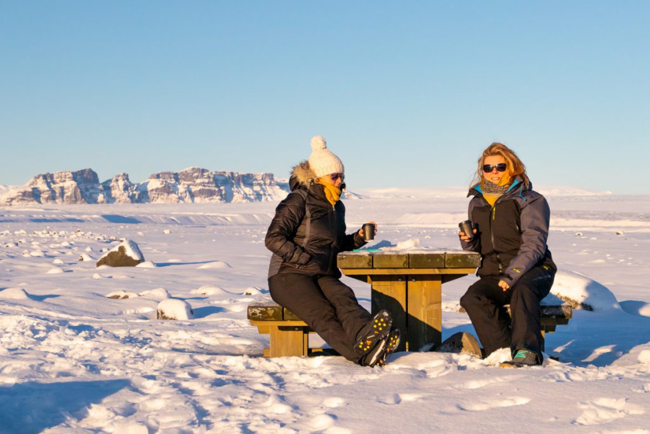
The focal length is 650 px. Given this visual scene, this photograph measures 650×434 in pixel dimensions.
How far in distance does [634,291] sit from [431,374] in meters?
6.56

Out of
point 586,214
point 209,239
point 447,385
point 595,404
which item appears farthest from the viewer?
point 586,214

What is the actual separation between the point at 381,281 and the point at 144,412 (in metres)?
2.03

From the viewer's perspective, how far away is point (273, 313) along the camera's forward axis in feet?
15.0

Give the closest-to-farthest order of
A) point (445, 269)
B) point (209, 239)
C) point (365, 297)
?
point (445, 269)
point (365, 297)
point (209, 239)

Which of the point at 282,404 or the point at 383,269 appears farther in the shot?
the point at 383,269

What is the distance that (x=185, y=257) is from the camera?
16.2 meters

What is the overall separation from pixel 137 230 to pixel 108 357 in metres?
34.8

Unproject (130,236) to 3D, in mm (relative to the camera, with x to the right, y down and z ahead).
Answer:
(-9392, 919, 31172)

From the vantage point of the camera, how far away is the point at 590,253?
1712 centimetres

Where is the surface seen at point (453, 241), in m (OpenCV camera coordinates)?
(4.99, 0.94, 25.08)

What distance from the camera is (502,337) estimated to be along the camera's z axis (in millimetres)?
4352

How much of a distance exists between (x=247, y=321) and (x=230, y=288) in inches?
109

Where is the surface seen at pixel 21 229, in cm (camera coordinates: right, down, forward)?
(-1763, 70, 3756)

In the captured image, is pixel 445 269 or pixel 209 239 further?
pixel 209 239

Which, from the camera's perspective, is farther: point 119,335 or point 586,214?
point 586,214

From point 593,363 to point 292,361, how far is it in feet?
7.04

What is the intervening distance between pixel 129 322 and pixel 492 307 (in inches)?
139

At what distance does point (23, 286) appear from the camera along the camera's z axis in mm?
8734

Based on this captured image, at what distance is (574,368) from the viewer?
3.85 metres

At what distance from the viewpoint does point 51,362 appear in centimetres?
436

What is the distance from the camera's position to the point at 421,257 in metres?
4.51
